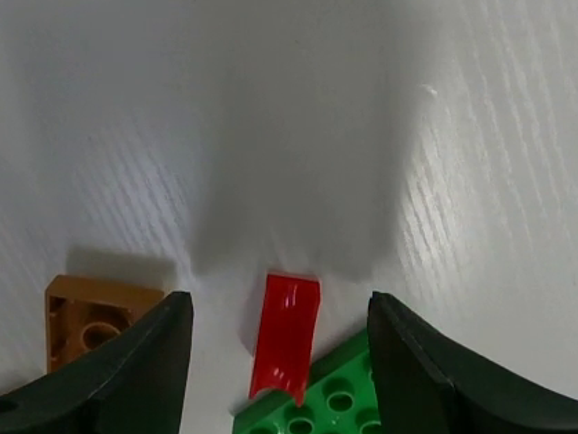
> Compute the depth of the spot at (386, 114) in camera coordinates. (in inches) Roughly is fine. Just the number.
5
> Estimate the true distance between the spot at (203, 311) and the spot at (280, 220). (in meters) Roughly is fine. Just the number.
0.04
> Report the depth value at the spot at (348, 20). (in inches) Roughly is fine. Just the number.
5
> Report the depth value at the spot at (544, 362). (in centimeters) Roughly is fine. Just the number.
17
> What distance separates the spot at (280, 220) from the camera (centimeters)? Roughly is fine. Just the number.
15
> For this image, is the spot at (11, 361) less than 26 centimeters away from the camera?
Yes.
